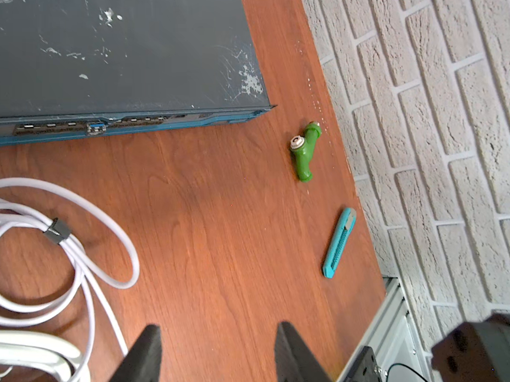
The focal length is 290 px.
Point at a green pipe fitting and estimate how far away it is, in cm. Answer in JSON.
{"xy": [303, 144], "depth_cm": 43.8}
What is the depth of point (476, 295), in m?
0.533
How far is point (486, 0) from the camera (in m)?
0.457
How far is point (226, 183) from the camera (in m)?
0.347
